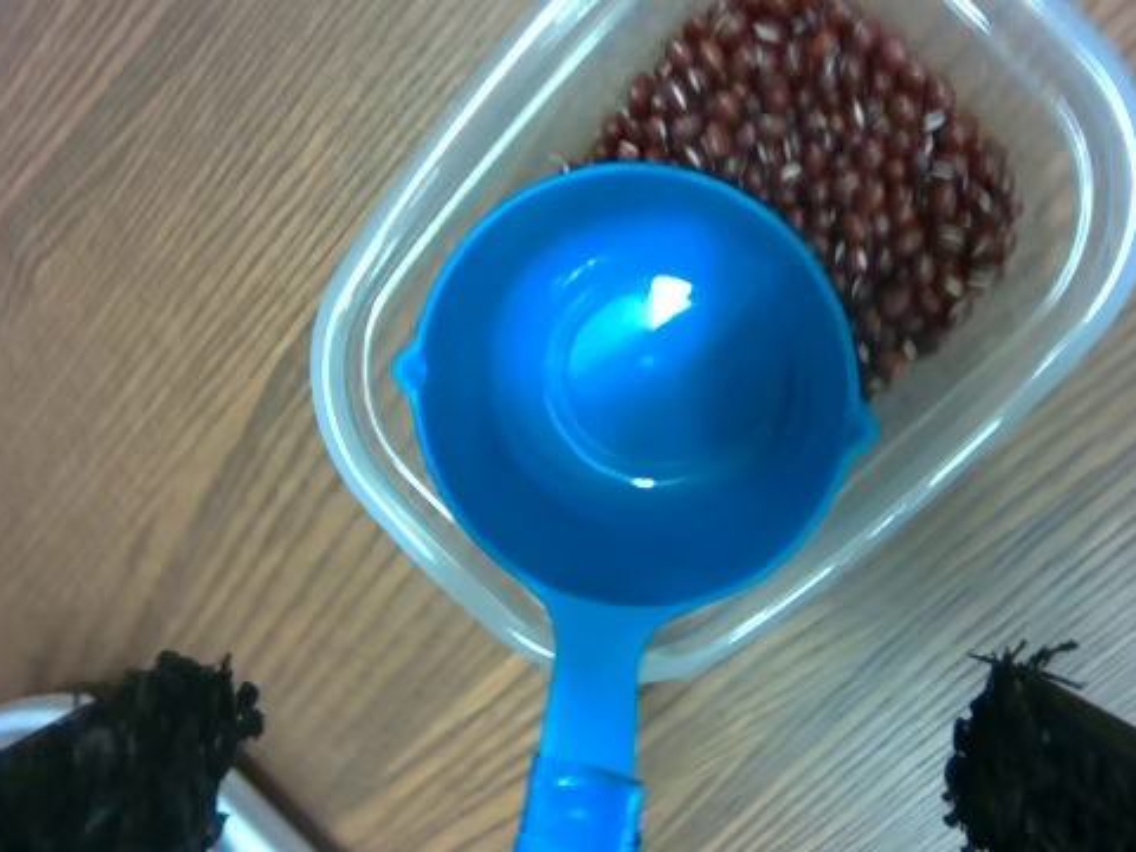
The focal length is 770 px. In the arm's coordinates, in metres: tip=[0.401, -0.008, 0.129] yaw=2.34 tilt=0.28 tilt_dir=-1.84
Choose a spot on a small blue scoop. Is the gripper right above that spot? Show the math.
Small blue scoop: at (628, 365)
Spot straight below the gripper: (661, 513)
Offset right in the image ≈ -0.009 m
Offset up in the image ≈ 0.031 m
Image right, in the arm's axes = (cos(yaw), sin(yaw)) = (cos(2.34), sin(2.34)) = (-0.696, 0.718)
Image up, in the arm's axes = (-sin(yaw), cos(yaw)) = (-0.718, -0.696)
Move = offset right · image right + offset up · image up = -0.009 · (-0.696, 0.718) + 0.031 · (-0.718, -0.696) = (-0.016, -0.028) m
Target = tip + move = (0.401, -0.008) + (-0.016, -0.028) = (0.385, -0.036) m
Length of the move = √((-0.016)² + (-0.028)²) = 0.032 m
Lined up (within 0.02 m)? 0.032 ≥ 0.02, so no
